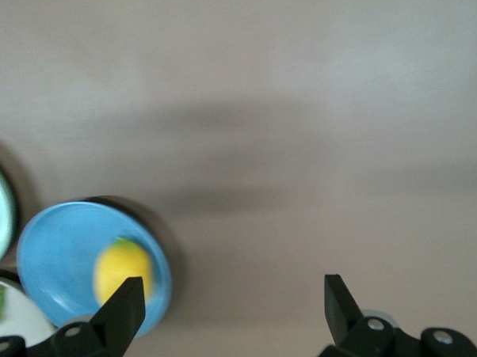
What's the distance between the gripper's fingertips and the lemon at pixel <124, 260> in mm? 241mm
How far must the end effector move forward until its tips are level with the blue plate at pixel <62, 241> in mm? 232mm
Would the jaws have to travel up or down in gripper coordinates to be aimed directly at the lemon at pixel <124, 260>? down
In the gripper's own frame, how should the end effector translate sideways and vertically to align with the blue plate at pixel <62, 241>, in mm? 241mm to the left, 64mm down
